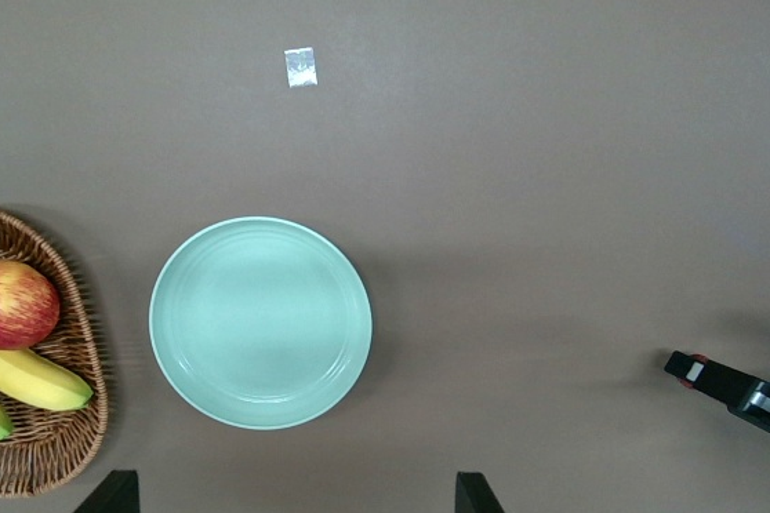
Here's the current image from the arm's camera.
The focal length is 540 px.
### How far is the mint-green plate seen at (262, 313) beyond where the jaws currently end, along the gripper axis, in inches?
13.1 in

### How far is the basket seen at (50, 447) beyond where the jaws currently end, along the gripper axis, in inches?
13.3 in

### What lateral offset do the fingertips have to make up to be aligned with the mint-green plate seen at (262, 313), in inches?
Left: 2.2 in

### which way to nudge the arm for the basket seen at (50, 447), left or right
Left

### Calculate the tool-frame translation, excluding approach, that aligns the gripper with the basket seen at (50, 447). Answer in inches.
Left: 10.4 in, down: 5.1 in

